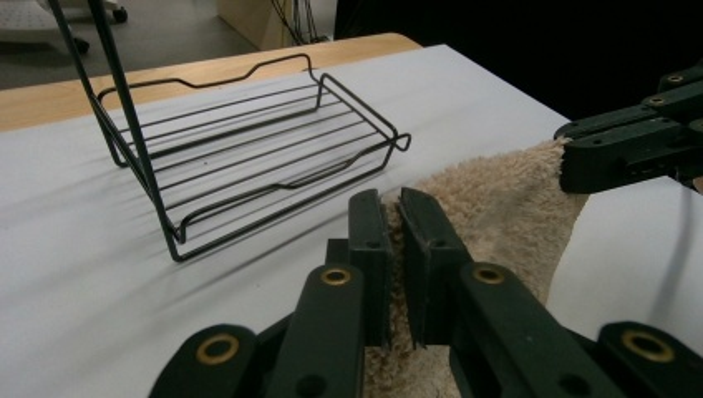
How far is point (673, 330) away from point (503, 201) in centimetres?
26.4

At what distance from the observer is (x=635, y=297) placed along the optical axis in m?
0.293

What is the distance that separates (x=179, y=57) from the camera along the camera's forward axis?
1.512 meters

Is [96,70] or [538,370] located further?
[96,70]

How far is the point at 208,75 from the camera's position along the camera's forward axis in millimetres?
424

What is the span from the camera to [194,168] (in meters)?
0.293

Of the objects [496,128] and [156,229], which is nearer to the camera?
[156,229]

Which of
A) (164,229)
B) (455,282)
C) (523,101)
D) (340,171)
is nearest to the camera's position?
(455,282)

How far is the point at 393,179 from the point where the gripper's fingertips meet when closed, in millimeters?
227

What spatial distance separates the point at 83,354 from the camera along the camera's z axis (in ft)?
0.608

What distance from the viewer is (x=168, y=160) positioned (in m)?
0.293

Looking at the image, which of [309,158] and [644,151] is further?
[309,158]

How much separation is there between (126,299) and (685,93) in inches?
11.80

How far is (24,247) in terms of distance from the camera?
0.218 meters

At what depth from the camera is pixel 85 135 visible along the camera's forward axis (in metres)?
0.294

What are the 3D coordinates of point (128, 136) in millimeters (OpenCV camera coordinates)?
(-187, -52, 301)

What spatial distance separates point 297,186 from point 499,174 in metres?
0.194

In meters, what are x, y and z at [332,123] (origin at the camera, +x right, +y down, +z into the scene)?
(-0.019, -0.079, 0.378)

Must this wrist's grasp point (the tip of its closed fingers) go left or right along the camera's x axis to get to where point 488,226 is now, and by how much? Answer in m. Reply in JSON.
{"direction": "right", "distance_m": 0.038}

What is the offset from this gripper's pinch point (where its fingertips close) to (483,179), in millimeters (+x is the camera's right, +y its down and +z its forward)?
(37, -13, 16)

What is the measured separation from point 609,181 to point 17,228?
32.7 cm

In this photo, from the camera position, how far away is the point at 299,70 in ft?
1.553

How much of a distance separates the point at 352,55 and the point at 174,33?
1.473 meters

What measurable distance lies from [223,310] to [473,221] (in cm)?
16.4

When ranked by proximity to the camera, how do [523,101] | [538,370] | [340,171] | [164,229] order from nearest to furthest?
1. [538,370]
2. [164,229]
3. [340,171]
4. [523,101]

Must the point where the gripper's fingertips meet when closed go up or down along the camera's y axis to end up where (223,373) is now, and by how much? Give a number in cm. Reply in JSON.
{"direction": "down", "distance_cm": 1.9}

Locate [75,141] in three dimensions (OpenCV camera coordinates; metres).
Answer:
(-0.222, -0.046, 0.287)
